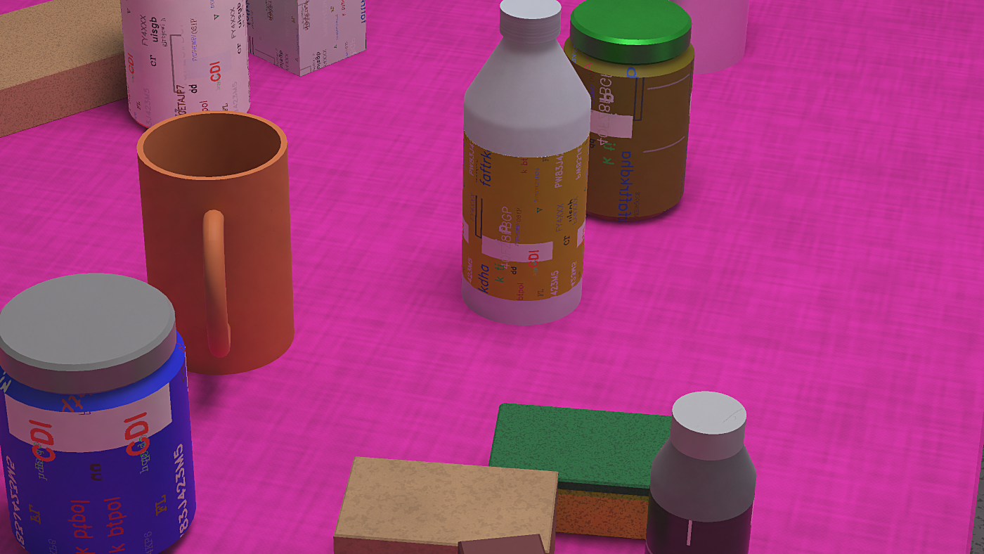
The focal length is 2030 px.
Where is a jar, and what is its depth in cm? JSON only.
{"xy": [634, 102], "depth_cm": 109.9}
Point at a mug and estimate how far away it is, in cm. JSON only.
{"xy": [220, 235], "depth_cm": 94.1}
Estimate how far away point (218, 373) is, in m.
1.005
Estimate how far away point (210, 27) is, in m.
1.186
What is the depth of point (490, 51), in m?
1.332
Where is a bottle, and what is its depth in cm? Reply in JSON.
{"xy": [525, 174], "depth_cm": 100.3}
